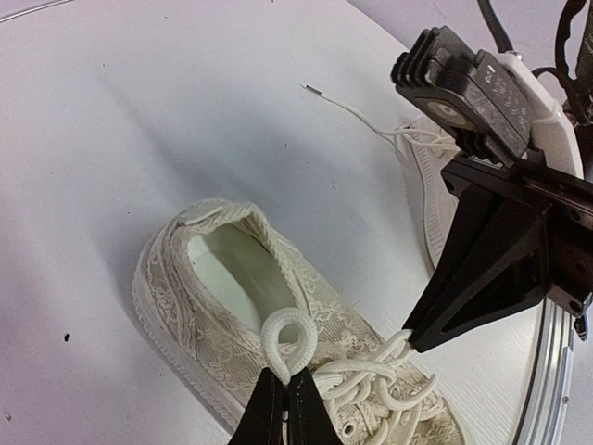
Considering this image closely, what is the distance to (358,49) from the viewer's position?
17.66 inches

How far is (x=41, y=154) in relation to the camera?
0.172m

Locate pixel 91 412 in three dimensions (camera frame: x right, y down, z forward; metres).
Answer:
(-0.102, 0.101, 0.120)

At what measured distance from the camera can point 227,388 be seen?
11.6 cm

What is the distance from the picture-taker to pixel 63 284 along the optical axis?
14.5cm

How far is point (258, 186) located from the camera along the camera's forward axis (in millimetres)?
235

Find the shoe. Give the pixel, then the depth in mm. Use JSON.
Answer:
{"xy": [176, 287], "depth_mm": 112}

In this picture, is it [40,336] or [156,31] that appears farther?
[156,31]

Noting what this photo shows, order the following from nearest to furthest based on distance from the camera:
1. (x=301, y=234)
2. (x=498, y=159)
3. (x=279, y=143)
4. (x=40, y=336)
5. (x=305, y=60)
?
(x=498, y=159), (x=40, y=336), (x=301, y=234), (x=279, y=143), (x=305, y=60)

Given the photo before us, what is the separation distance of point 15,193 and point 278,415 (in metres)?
0.206

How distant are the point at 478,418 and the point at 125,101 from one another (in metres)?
0.409

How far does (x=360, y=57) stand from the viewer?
1.426 ft

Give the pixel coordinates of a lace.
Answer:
(397, 343)

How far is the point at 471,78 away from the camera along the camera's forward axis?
7.5cm

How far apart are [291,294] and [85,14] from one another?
0.374 m

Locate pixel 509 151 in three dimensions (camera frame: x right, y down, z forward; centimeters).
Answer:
(7.7, -2.3, 9.0)

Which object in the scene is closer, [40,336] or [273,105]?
[40,336]

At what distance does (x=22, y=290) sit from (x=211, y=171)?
15.2 centimetres

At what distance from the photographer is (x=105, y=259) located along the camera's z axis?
163mm
